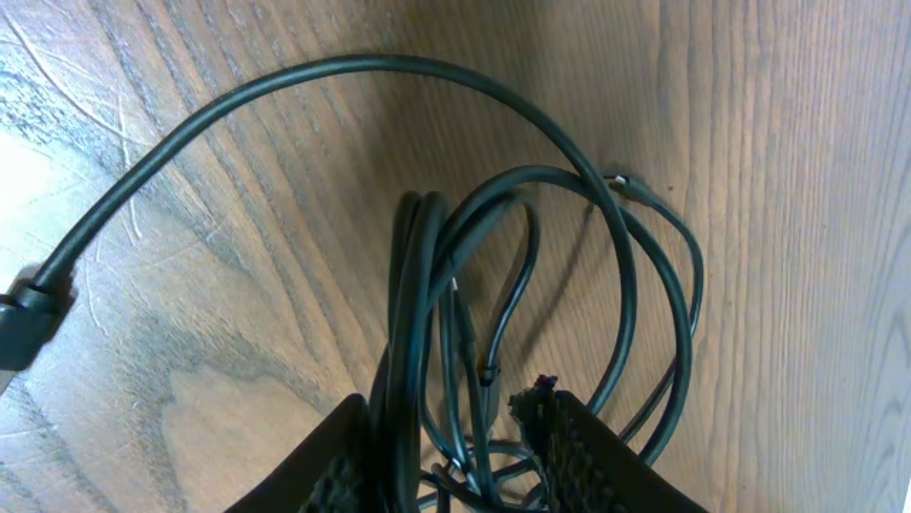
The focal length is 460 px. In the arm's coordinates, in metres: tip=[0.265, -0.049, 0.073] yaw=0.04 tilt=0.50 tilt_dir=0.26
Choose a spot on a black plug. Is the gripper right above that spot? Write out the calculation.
Black plug: at (33, 307)
Going straight down, the gripper lands at: (346, 277)
Offset right in the picture ~ -0.086 m
Offset up in the picture ~ 0.006 m (measured in the arm's xy plane; from this camera angle, the point appears below the landing spot)
Picture right, in the arm's axes = (cos(yaw), sin(yaw)) = (cos(0.04), sin(0.04)) = (0.999, 0.040)
Picture up, in the arm's axes = (-sin(yaw), cos(yaw)) = (-0.040, 0.999)
Move = offset right * picture right + offset up * picture up = -0.086 * (0.999, 0.040) + 0.006 * (-0.040, 0.999) = (-0.086, 0.003) m
Target = tip + move = (0.265, -0.049) + (-0.086, 0.003) = (0.179, -0.046) m
Length of the move = sqrt((-0.086)**2 + 0.003**2) = 0.086 m
Lined up (within 0.02 m)? 0.086 >= 0.02, so no
